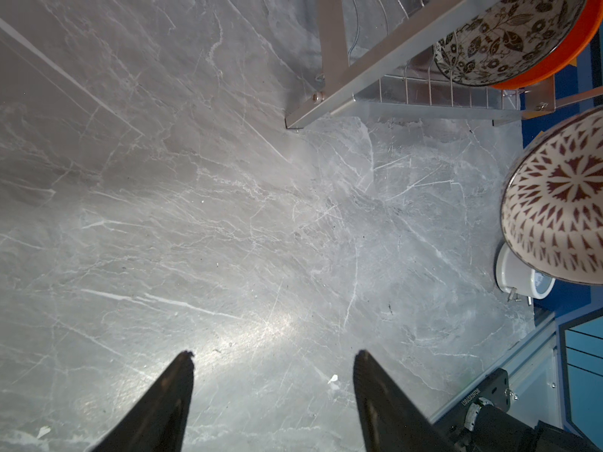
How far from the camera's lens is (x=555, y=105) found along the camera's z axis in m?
0.379

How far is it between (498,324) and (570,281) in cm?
32.5

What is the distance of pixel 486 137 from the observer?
1.422 feet

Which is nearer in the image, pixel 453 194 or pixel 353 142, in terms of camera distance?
pixel 353 142

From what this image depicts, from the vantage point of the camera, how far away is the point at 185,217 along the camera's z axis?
0.200 m

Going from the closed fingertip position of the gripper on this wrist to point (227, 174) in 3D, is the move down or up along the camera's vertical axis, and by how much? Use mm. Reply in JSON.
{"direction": "up", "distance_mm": 91}

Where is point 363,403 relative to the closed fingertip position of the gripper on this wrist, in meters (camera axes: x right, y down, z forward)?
(0.031, 0.007, -0.007)

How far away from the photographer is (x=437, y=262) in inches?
14.79

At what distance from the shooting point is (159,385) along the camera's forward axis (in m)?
0.073

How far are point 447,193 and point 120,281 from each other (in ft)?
1.332

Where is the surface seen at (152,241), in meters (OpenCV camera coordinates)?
(-0.117, 0.011, 0.187)

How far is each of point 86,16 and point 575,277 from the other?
15.11 inches

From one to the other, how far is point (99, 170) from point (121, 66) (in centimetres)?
7.4

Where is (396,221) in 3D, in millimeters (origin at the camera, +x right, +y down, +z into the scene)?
(116, -6, 329)

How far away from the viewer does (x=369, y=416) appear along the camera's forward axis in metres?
0.086

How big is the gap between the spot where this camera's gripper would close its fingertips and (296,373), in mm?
188

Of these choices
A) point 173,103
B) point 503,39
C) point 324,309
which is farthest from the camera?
point 503,39

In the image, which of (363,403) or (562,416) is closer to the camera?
(363,403)

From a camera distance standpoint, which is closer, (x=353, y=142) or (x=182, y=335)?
(x=182, y=335)

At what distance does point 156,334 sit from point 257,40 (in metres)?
0.254

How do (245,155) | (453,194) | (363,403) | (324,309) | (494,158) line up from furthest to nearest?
1. (494,158)
2. (453,194)
3. (324,309)
4. (245,155)
5. (363,403)

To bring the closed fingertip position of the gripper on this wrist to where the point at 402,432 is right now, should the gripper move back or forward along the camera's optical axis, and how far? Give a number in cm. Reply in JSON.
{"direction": "back", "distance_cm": 3.1}

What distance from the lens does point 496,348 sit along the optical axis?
46.5cm

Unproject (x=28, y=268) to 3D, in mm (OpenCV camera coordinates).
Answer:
(-180, 26, 149)

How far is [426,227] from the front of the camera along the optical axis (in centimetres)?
36.1

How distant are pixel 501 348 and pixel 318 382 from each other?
1.252 feet

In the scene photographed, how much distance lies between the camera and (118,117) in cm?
17.2
